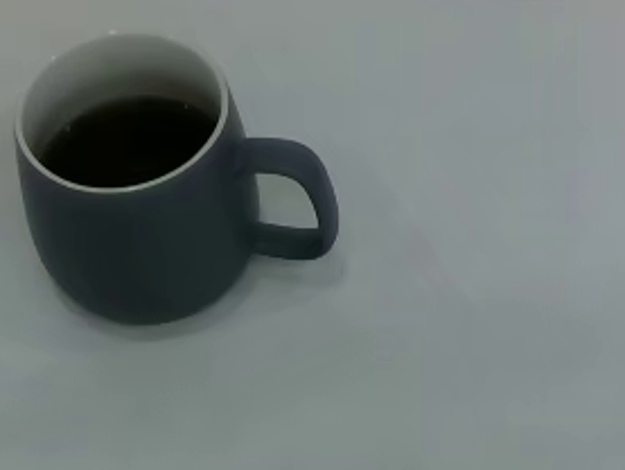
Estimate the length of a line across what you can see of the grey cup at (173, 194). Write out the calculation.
Real size ≈ 11.3 cm
Edges: (104, 40), (220, 297)
Apparent size = √((220 - 104)² + (297 - 40)²) = 282 px
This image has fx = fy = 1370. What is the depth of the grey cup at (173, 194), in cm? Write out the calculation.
Distance from the camera = focal length · real size / apparent size = 1370 · 11.3 / 282 = 54.9 cm
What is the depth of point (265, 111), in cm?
62.3
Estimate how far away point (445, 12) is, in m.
0.65
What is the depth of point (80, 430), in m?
0.55
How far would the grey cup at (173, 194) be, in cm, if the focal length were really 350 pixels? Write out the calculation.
Distance from the camera = focal length · real size / apparent size = 350 · 11.3 / 282 = 14.0 cm
